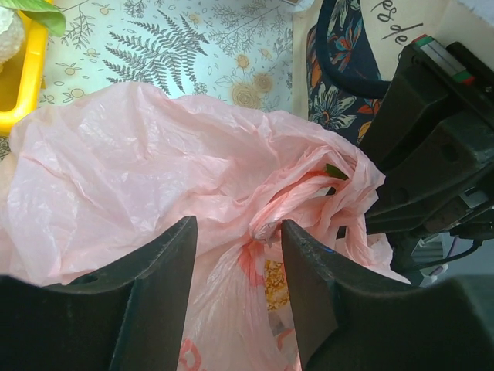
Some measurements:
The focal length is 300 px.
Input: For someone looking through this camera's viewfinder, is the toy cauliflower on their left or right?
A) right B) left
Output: B
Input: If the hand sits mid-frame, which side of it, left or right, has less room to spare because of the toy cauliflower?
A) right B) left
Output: B
